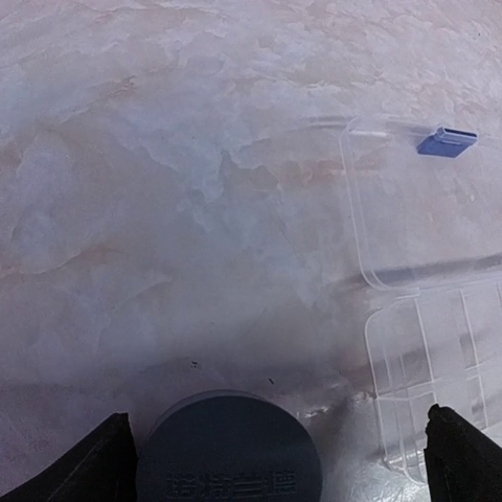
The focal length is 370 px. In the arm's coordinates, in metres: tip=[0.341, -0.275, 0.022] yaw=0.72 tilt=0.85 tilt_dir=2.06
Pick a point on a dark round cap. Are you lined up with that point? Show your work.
Dark round cap: at (234, 447)
Where the gripper would land if lowered vertically: (280, 434)
Error right in the image ~ -0.013 m
Error up in the image ~ -0.003 m
Image right, in the arm's axes = (cos(yaw), sin(yaw)) = (cos(0.72), sin(0.72)) = (0.752, 0.659)
Image up, in the arm's axes = (-sin(yaw), cos(yaw)) = (-0.659, 0.752)
Move = error right * image right + error up * image up = -0.013 * (0.752, 0.659) + (-0.003) * (-0.659, 0.752) = (-0.008, -0.011) m
New position = tip + move = (0.341, -0.275) + (-0.008, -0.011) = (0.333, -0.286) m
Distance to move = sqrt((-0.008)**2 + (-0.011)**2) = 0.014 m
Lined up (within 0.02 m)? 0.014 < 0.02, so yes
